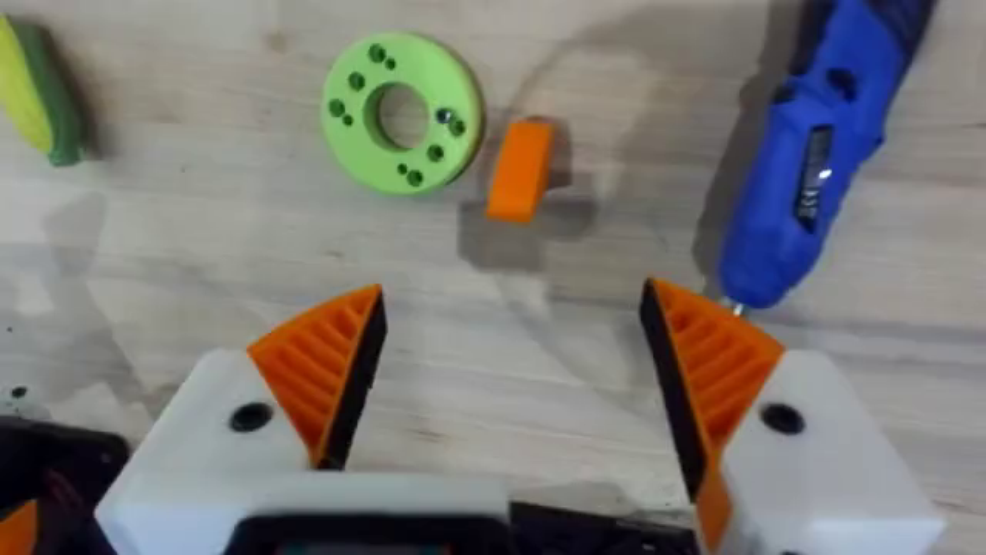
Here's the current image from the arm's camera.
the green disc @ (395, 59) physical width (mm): 90
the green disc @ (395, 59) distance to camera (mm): 301
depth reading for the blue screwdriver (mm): 249
